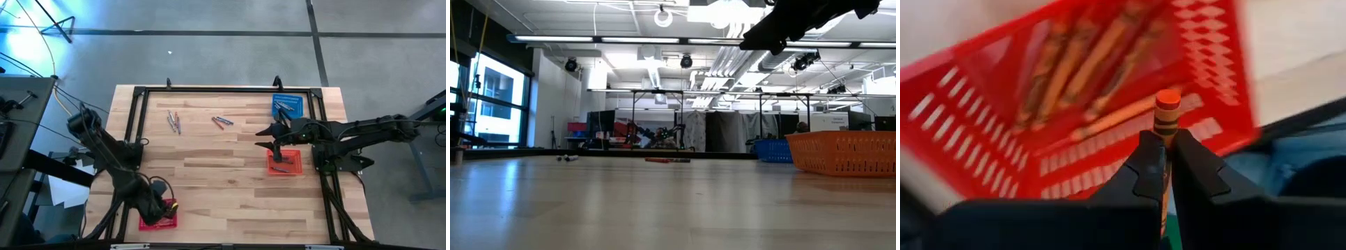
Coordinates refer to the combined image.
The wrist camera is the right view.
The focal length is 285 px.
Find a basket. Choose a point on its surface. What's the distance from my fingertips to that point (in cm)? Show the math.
Where the fingertips would meet: pixel (1166, 144), depth ≈ 11.0 cm
Basket: pixel (990, 85), depth ≈ 17.0 cm
Ahead = object depth − fingertip depth = 17.0 − 11.0 = 6.0 cm
Right of the fingertips ≈ -10.0 cm
Down from the fingertips ≈ -2.5 cm
Distance = √(ahead² + right² + down²) = √(6.0² + (-10.0)² + (-2.5)²) = 11.9 cm
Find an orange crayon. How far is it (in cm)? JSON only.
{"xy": [1166, 113], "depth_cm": 9.2}
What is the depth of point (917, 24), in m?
0.15
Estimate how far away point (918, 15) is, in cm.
14.4
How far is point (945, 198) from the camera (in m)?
0.21
